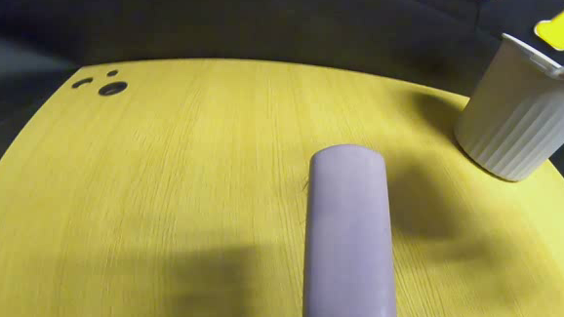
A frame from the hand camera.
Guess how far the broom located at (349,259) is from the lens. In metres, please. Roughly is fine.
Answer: roughly 0.11 metres
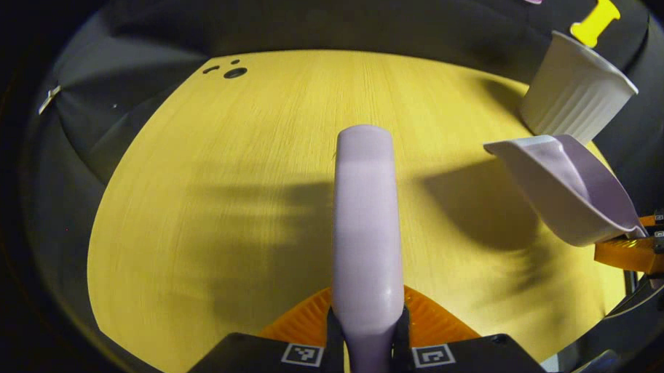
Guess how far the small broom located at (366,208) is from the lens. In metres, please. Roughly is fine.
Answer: roughly 0.12 metres
